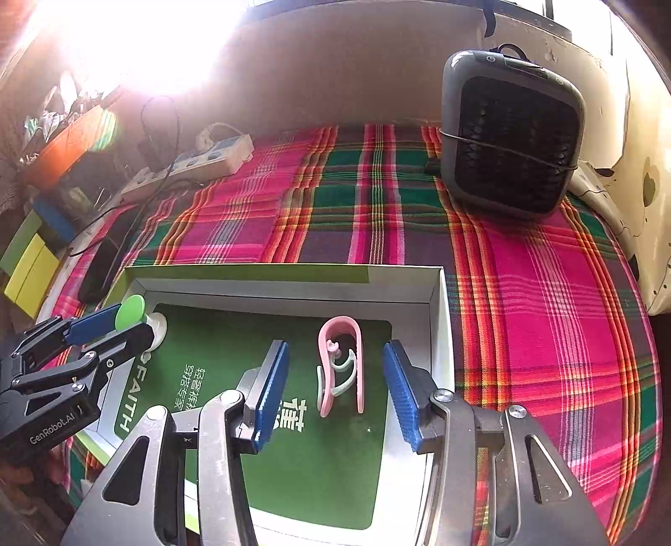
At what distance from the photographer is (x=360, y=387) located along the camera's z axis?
0.11 meters

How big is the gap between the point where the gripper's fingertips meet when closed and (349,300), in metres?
0.04

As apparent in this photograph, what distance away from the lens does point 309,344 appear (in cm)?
14.5

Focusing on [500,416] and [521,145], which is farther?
[521,145]

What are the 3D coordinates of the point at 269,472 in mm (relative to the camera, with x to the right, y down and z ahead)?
(-34, 100, 105)

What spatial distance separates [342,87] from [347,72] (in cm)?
2.5

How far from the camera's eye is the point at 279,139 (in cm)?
33.0

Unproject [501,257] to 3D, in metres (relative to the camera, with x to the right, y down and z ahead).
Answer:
(0.123, -0.018, 0.160)

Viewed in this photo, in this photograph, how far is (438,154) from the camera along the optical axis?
0.25 meters

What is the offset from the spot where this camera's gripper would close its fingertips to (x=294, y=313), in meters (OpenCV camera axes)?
(-0.025, -0.017, 0.027)

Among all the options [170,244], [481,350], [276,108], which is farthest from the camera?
[276,108]

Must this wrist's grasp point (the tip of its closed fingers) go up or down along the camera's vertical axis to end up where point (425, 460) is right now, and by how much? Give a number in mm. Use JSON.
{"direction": "down", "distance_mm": 52}

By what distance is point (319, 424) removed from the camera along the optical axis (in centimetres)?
11.8

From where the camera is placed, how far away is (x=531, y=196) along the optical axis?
15.1 cm

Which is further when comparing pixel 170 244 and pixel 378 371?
pixel 170 244

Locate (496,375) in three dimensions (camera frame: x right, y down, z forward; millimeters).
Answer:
(91, 53, 117)

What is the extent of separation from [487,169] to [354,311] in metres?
0.15

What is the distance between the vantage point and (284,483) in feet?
0.33

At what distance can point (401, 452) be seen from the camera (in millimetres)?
104

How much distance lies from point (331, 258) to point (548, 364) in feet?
0.55

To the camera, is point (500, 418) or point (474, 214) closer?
point (500, 418)

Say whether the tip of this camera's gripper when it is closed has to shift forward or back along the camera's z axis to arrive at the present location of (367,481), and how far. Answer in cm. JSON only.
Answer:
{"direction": "back", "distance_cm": 3.1}

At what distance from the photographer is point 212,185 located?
281mm

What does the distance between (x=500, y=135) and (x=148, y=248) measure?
13.57 inches

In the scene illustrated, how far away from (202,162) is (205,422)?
12.79 inches

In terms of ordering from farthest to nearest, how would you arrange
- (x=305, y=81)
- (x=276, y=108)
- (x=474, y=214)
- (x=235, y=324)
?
(x=276, y=108), (x=305, y=81), (x=474, y=214), (x=235, y=324)

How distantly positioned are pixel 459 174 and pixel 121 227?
40.8 cm
